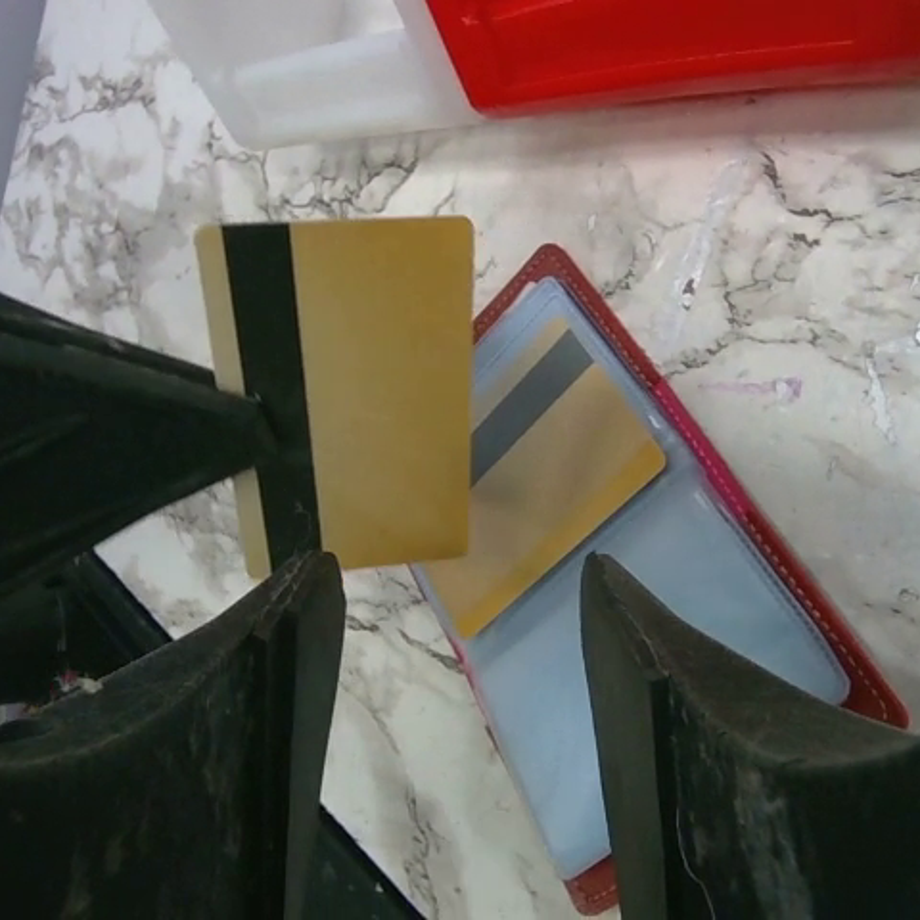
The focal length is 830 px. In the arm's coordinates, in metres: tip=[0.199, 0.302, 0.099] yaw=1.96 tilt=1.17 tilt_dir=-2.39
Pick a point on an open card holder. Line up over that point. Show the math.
Open card holder: at (708, 597)
Where the gripper would land: (684, 577)
Error right in the picture ~ 0.011 m
Error up in the picture ~ -0.005 m
Picture right, in the arm's axes = (cos(yaw), sin(yaw)) = (cos(1.96), sin(1.96)) = (-0.379, 0.925)
Picture up, in the arm's axes = (-sin(yaw), cos(yaw)) = (-0.925, -0.379)
Move = error right * picture right + error up * picture up = 0.011 * (-0.379, 0.925) + (-0.005) * (-0.925, -0.379) = (0.000, 0.012) m
Goal = tip + move = (0.199, 0.302) + (0.000, 0.012) = (0.199, 0.314) m
Length of the move = sqrt(0.000**2 + 0.012**2) = 0.012 m
Lined up already (within 0.02 m)? 0.012 < 0.02, so yes
